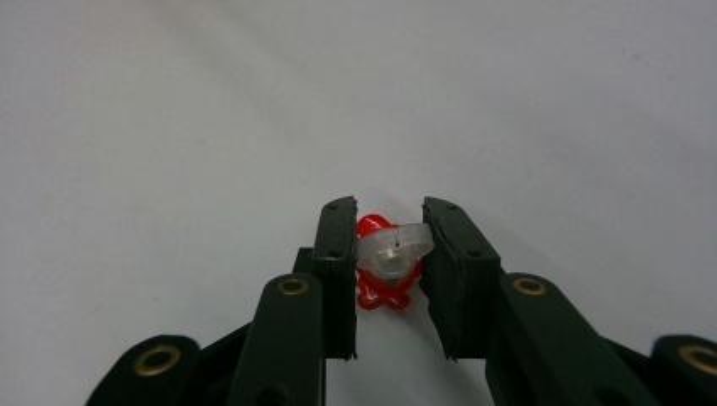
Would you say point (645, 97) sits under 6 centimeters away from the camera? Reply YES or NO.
NO

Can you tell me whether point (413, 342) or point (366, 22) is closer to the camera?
point (413, 342)

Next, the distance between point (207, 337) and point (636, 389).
10.6 centimeters

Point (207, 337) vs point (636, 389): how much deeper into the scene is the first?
6.7 centimeters

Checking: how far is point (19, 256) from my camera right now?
12.7 centimeters

